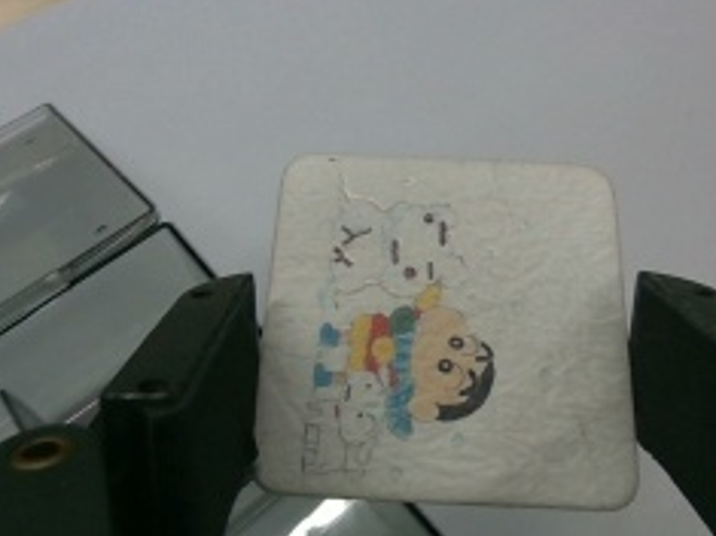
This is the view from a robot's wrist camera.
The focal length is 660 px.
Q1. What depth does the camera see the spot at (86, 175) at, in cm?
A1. about 25.6 cm

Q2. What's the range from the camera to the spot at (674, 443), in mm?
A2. about 84 mm

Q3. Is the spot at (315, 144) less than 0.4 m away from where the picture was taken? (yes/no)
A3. yes

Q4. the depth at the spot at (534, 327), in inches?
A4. about 3.7 in

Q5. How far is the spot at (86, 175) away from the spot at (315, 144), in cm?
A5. about 8.7 cm

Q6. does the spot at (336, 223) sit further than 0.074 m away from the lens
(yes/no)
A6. yes

